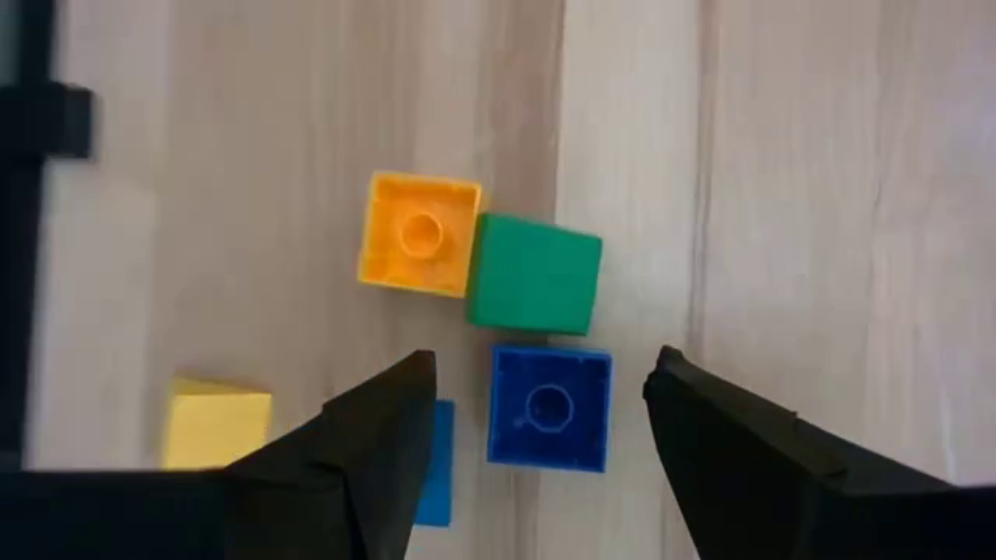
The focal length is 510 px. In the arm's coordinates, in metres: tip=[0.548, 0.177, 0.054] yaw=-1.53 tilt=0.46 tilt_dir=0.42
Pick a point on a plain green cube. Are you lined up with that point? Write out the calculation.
Plain green cube: at (536, 273)
Spot straight below the gripper: (556, 357)
Error right in the picture ≈ -0.004 m
Error up in the picture ≈ 0.023 m
Picture right, in the arm's axes = (cos(yaw), sin(yaw)) = (cos(-1.53), sin(-1.53)) = (0.041, -0.999)
Picture up, in the arm's axes = (-sin(yaw), cos(yaw)) = (0.999, 0.041)
Move = error right * picture right + error up * picture up = -0.004 * (0.041, -0.999) + 0.023 * (0.999, 0.041) = (0.023, 0.005) m
Goal = tip + move = (0.548, 0.177) + (0.023, 0.005) = (0.571, 0.182) m
Distance to move = sqrt(0.023^2 + 0.005^2) = 0.024 m
Lined up (within 0.02 m)? 0.024 >= 0.02, so no
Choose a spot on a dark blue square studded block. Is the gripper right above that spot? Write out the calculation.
Dark blue square studded block: at (548, 408)
Spot straight below the gripper: (556, 357)
Error right in the picture ≈ -0.003 m
Error up in the picture ≈ -0.013 m
Picture right, in the arm's axes = (cos(yaw), sin(yaw)) = (cos(-1.53), sin(-1.53)) = (0.041, -0.999)
Picture up, in the arm's axes = (-sin(yaw), cos(yaw)) = (0.999, 0.041)
Move = error right * picture right + error up * picture up = -0.003 * (0.041, -0.999) + (-0.013) * (0.999, 0.041) = (-0.013, 0.002) m
Goal = tip + move = (0.548, 0.177) + (-0.013, 0.002) = (0.535, 0.179) m
Distance to move = sqrt((-0.013)^2 + 0.002^2) = 0.013 m
Lined up (within 0.02 m)? 0.013 < 0.02, so yes
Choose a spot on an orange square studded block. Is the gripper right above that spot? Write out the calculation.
Orange square studded block: at (420, 234)
Spot straight below the gripper: (556, 357)
Error right in the picture ≈ -0.037 m
Error up in the picture ≈ 0.035 m
Picture right, in the arm's axes = (cos(yaw), sin(yaw)) = (cos(-1.53), sin(-1.53)) = (0.041, -0.999)
Picture up, in the arm's axes = (-sin(yaw), cos(yaw)) = (0.999, 0.041)
Move = error right * picture right + error up * picture up = -0.037 * (0.041, -0.999) + 0.035 * (0.999, 0.041) = (0.033, 0.038) m
Goal = tip + move = (0.548, 0.177) + (0.033, 0.038) = (0.581, 0.215) m
Distance to move = sqrt(0.033^2 + 0.038^2) = 0.050 m
Lined up (within 0.02 m)? 0.050 >= 0.02, so no
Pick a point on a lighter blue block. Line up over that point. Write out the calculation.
Lighter blue block: at (439, 483)
Spot straight below the gripper: (556, 357)
Error right in the picture ≈ -0.037 m
Error up in the picture ≈ -0.040 m
Picture right, in the arm's axes = (cos(yaw), sin(yaw)) = (cos(-1.53), sin(-1.53)) = (0.041, -0.999)
Picture up, in the arm's axes = (-sin(yaw), cos(yaw)) = (0.999, 0.041)
Move = error right * picture right + error up * picture up = -0.037 * (0.041, -0.999) + (-0.040) * (0.999, 0.041) = (-0.041, 0.035) m
Goal = tip + move = (0.548, 0.177) + (-0.041, 0.035) = (0.507, 0.212) m
Distance to move = sqrt((-0.041)^2 + 0.035^2) = 0.054 m
Lined up before moving (within 0.02 m)? 0.054 >= 0.02, so no
